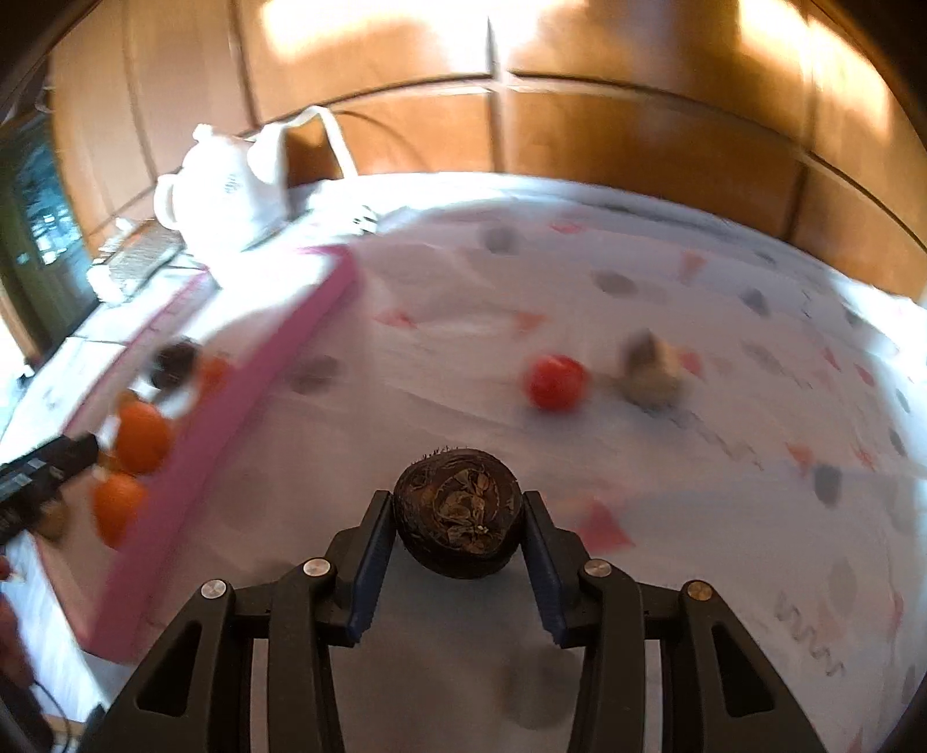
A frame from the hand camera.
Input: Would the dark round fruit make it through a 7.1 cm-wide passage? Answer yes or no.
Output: yes
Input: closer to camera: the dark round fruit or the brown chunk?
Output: the dark round fruit
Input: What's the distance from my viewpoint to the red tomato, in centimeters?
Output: 15.4 cm
